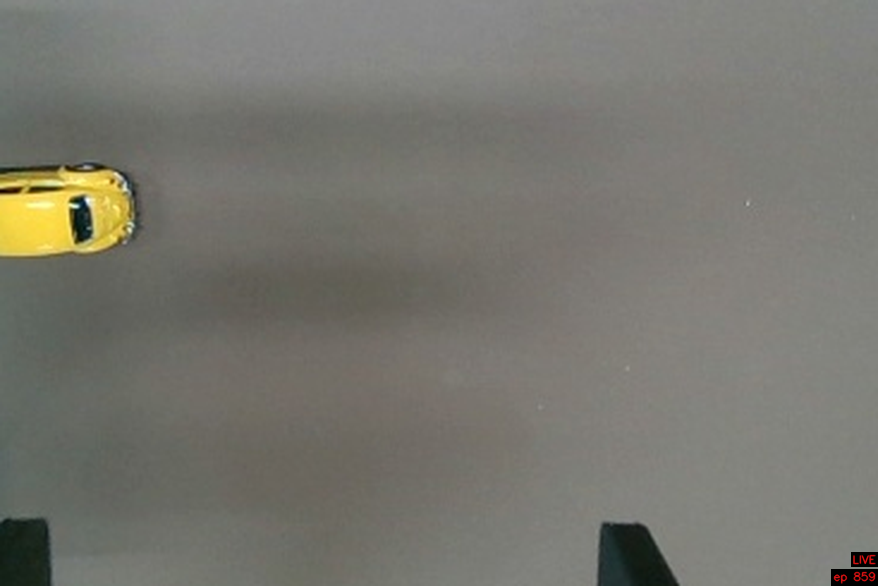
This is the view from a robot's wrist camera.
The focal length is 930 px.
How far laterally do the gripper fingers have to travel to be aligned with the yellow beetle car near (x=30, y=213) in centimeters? left: 17.7 cm
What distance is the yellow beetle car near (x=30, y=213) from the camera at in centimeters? about 48.4 cm
